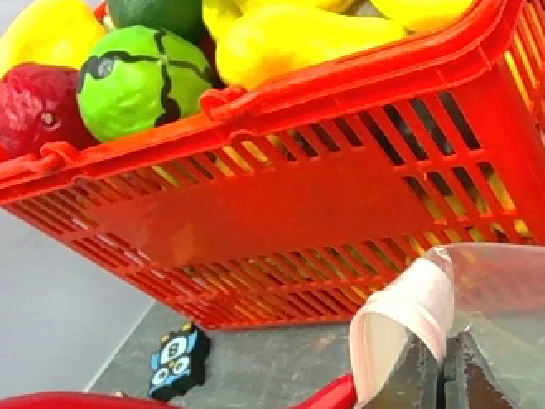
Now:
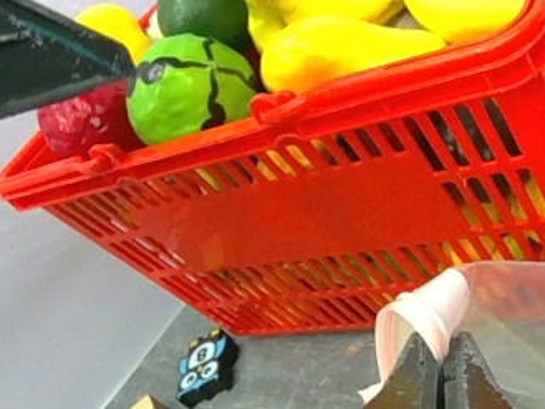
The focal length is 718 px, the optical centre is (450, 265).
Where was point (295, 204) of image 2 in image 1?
[256, 200]
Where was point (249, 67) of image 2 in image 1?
[204, 58]
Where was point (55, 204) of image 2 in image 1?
[12, 203]
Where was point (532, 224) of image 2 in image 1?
[497, 217]
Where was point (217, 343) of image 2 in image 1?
[189, 338]
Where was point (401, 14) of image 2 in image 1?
[361, 1]
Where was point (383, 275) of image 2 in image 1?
[350, 269]
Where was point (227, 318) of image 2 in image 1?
[198, 313]
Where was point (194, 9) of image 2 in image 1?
out of view
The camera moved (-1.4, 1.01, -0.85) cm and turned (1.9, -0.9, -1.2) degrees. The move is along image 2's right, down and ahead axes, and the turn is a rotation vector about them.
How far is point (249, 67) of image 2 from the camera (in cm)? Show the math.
In image 1: (204, 58)
Lens distortion: small
Without the rotation = (204, 58) rotated by (-1.9, 0.9, 1.2) degrees = (223, 80)
Parallax in x = 223 − 249 = -26 px
Pixels from centre = 223 − 450 = -227 px
Depth = (focal length × move right − pixels from centre × move ahead) / parallax = (718 × (-1.4) − (-227) × (-0.85)) / (-26) = (-1005.2 − 192.95) / (-26) = -1198.15 / (-26) = 46.1 cm
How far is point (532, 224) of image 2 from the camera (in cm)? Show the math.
In image 1: (497, 217)
Lens distortion: small
Without the rotation = (497, 217) rotated by (-1.9, 0.9, 1.2) degrees = (509, 242)
Parallax in x = 509 − 532 = -23 px
Pixels from centre = 509 − 450 = 59 px
Depth = (focal length × move right − pixels from centre × move ahead) / parallax = (718 × (-1.4) − 59 × (-0.85)) / (-23) = (-1005.2 − (-50.15)) / (-23) = -955.05 / (-23) = 41.5 cm
